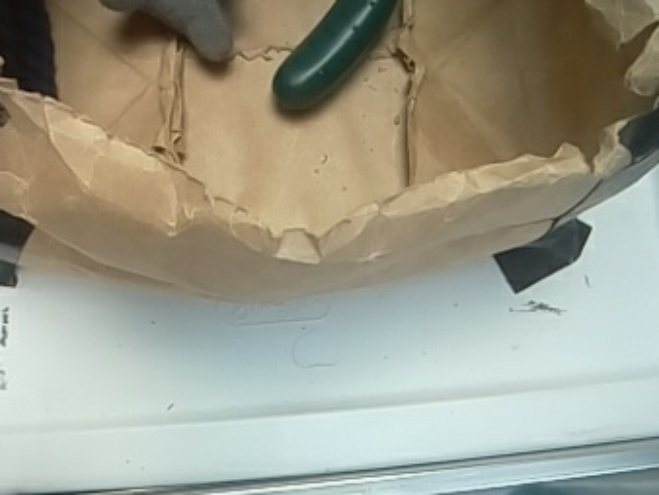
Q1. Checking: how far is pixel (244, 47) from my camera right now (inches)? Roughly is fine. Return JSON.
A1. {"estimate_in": 12}

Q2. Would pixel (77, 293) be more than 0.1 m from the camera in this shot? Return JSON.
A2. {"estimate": true}

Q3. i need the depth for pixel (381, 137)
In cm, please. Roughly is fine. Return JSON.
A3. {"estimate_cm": 31}

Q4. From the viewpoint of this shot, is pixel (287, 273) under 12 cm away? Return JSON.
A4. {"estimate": false}

